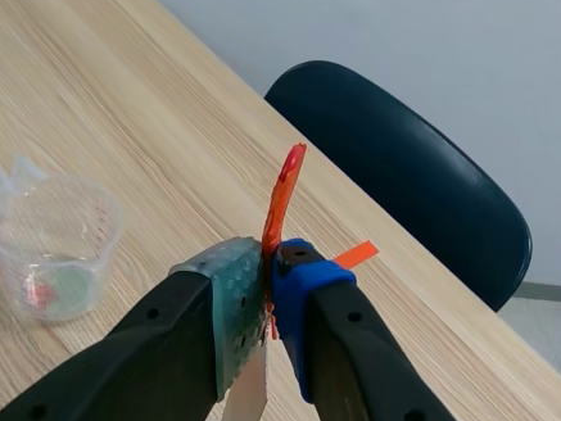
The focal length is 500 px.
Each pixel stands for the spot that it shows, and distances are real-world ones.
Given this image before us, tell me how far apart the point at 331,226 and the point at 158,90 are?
0.293 m

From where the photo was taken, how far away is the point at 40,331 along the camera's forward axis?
0.396 m

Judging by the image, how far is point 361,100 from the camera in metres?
0.695

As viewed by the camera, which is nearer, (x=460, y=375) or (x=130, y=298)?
(x=130, y=298)

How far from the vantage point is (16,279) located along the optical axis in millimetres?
355

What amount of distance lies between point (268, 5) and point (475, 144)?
599 mm

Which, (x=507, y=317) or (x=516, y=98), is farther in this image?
(x=507, y=317)

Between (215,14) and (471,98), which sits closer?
(215,14)

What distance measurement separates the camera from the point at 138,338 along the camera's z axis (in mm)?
81

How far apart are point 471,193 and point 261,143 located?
10.82 inches

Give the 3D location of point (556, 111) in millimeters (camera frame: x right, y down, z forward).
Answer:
(650, -236, 1154)

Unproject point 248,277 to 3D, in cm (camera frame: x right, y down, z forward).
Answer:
(-0.8, 1.6, 12.2)

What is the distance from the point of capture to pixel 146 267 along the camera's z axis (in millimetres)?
469

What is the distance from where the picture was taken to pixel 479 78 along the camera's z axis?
1.076 metres

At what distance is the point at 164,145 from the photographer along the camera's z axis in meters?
0.600

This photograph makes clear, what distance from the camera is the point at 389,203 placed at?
2.189 ft

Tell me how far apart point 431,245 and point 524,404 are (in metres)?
0.222
